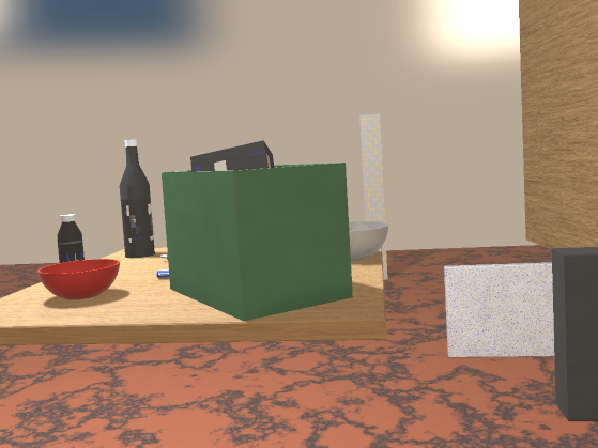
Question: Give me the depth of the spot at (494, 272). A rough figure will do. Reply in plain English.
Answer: Roughly 2.7 meters.

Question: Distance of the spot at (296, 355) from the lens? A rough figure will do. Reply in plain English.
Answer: It's 2.9 meters away.

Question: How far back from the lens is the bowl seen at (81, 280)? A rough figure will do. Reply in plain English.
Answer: 1.1 meters.

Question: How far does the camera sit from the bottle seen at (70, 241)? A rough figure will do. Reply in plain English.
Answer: 1.3 meters from the camera.

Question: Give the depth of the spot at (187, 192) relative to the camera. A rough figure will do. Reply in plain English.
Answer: It's about 1.0 meters away.

